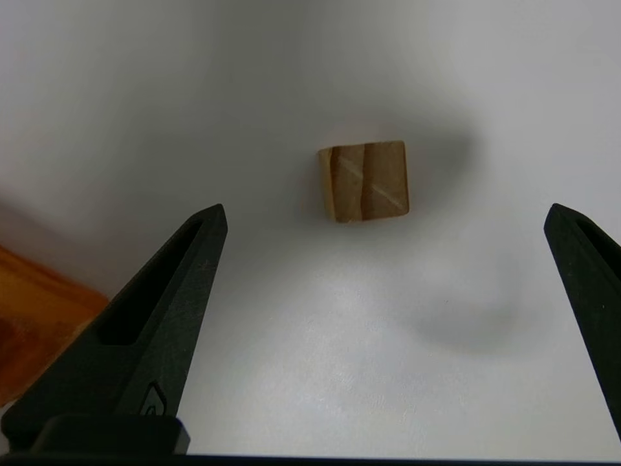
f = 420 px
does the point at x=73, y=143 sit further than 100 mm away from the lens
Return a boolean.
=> True
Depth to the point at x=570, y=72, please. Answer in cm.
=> 17.4 cm.
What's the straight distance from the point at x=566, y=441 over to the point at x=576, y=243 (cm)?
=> 15.7 cm.
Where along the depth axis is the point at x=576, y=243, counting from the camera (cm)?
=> 10.3 cm.
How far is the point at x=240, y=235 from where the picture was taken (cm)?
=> 16.3 cm.
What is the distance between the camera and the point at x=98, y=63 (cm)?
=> 14.9 cm.
